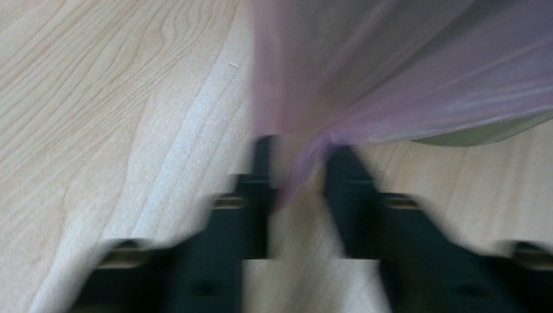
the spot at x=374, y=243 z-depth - 0.074m.
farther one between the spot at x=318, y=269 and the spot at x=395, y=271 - The spot at x=318, y=269.
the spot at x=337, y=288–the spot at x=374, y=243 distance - 0.048m.
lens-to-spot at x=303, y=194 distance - 0.110m.
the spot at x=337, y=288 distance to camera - 0.112m.
